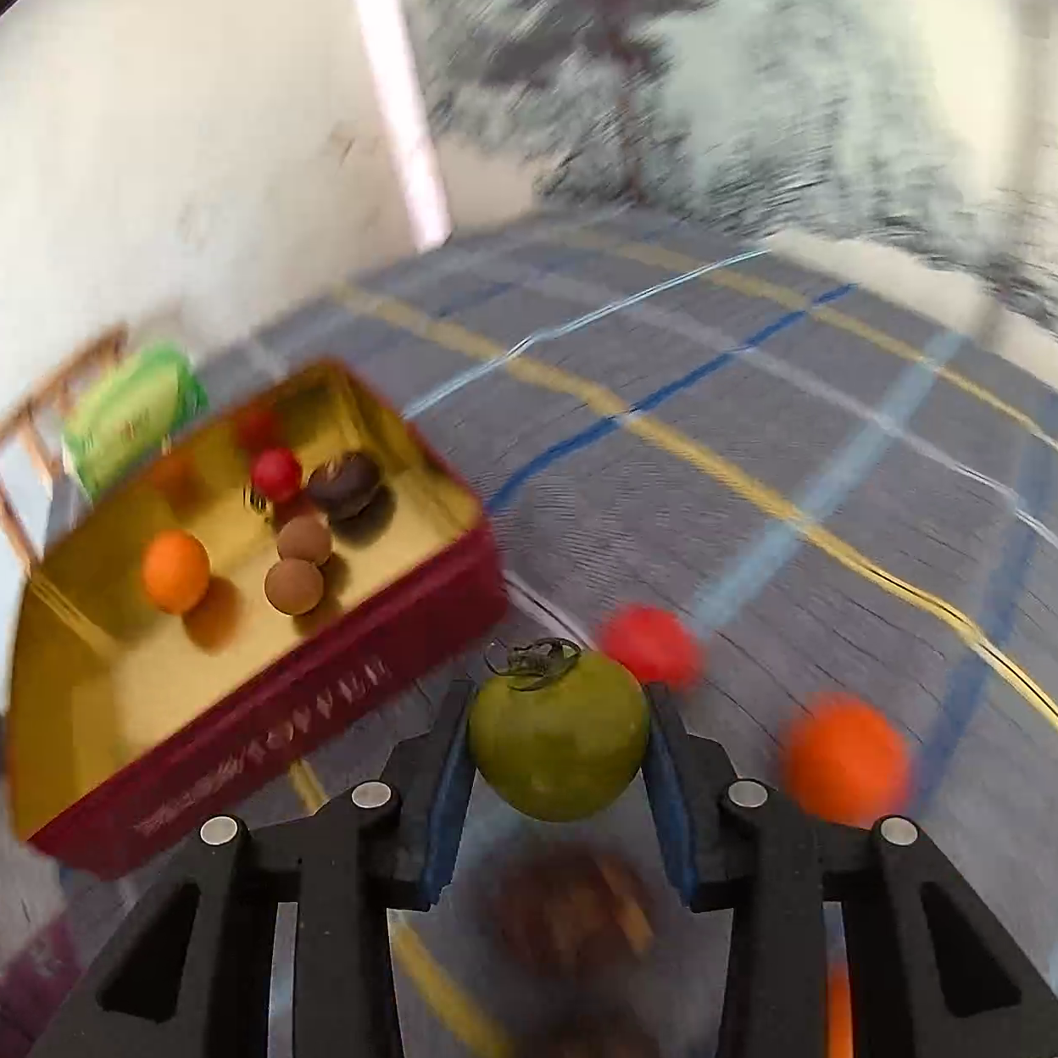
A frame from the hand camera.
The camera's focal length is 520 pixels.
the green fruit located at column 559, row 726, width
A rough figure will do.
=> 0.04 meters
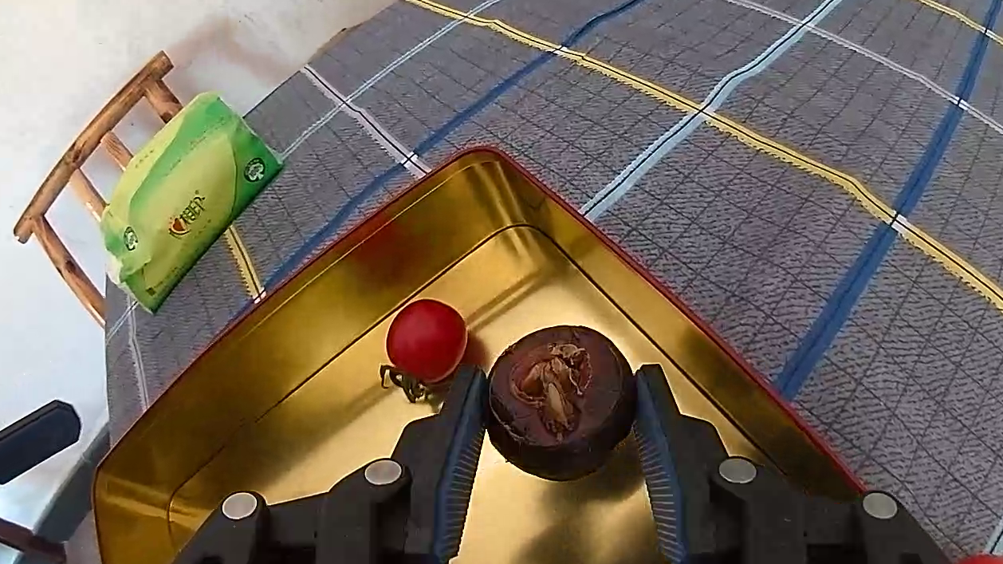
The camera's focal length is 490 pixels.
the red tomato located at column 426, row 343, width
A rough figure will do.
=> 0.03 meters
